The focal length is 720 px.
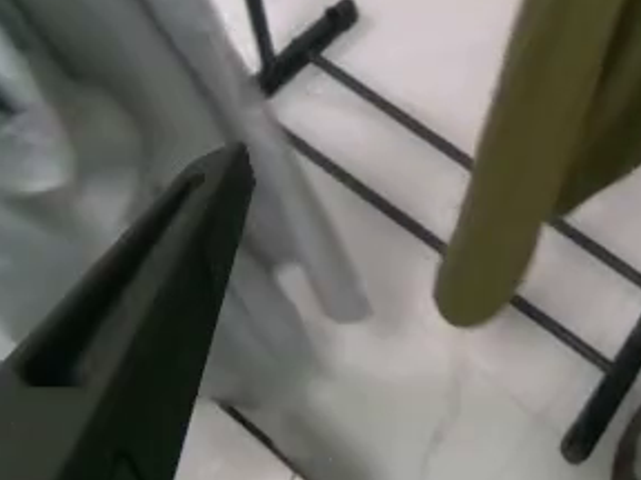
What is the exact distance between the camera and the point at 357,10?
1.257 meters

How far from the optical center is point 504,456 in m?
0.961

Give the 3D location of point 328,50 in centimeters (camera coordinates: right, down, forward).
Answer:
(1.6, -33.2, 125.4)

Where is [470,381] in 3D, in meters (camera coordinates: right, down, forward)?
(0.211, 0.198, 1.007)

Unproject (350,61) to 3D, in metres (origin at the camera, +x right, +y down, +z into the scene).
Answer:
(0.053, -0.310, 1.238)

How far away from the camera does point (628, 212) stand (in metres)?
1.084

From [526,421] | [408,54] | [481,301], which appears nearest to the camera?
[481,301]

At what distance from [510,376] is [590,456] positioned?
15.1cm

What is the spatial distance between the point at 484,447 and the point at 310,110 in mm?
598

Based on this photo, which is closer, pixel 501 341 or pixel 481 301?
pixel 481 301

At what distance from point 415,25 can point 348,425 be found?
69.6 cm

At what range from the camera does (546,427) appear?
38.24 inches

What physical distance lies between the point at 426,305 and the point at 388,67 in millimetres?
432

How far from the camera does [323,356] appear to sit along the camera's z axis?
103.9 centimetres

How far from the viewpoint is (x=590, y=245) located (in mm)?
1052

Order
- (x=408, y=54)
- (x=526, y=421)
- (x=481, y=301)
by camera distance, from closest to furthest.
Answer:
(x=481, y=301), (x=526, y=421), (x=408, y=54)

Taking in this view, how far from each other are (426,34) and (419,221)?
1.209 feet

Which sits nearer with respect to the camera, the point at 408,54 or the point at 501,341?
the point at 501,341

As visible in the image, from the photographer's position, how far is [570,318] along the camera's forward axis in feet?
3.348

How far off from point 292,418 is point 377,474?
0.135 metres

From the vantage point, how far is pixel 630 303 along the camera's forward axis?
101.7 cm

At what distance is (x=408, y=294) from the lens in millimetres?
1064
